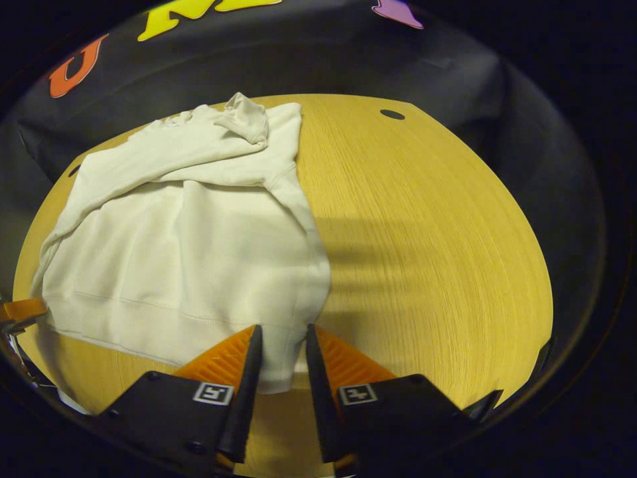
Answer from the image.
> Compare the depth of the spot at pixel (x=314, y=214) and the spot at pixel (x=279, y=132). Which is farther? Return JSON.
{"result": "spot at pixel (x=279, y=132)"}
> depth of the spot at pixel (x=361, y=203)
Measure in cm. Return JSON.
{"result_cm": 20.7}
> How far do you reckon the spot at pixel (x=352, y=378) is from the spot at pixel (x=245, y=289) (cm)? Return JSON.
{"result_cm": 10.3}
> Which has the larger distance to the camera, the spot at pixel (x=352, y=378) or the spot at pixel (x=305, y=273)? Return JSON.
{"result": "spot at pixel (x=305, y=273)"}
